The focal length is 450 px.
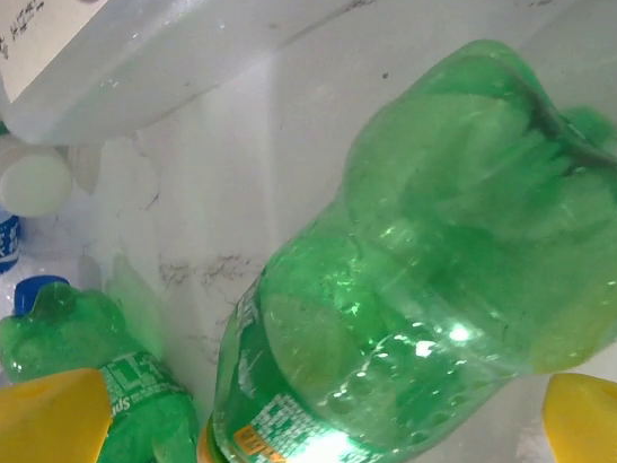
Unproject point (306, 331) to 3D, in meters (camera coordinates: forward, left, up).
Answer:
(0.090, 0.000, -0.020)

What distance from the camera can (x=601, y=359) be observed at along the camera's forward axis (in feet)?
0.351

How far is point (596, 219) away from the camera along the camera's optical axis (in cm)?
6.8

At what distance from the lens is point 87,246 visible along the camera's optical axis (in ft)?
0.938

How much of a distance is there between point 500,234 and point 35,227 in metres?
0.355

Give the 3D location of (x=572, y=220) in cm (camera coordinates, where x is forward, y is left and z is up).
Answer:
(7.0, -4.3, 0.2)

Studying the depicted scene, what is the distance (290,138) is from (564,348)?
112 mm

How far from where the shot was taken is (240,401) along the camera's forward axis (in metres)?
0.102

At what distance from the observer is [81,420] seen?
3.40 inches

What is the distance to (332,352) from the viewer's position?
0.087m

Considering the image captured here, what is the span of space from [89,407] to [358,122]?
10.4 centimetres

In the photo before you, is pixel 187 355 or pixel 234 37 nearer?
pixel 234 37

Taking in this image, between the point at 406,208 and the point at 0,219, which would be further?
the point at 0,219

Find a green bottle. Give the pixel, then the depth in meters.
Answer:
(448, 276), 0.077 meters

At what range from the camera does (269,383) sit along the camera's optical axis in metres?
0.095

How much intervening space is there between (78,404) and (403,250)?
2.66 inches

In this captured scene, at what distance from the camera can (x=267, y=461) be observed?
0.099 metres

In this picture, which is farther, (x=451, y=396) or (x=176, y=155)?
(x=176, y=155)
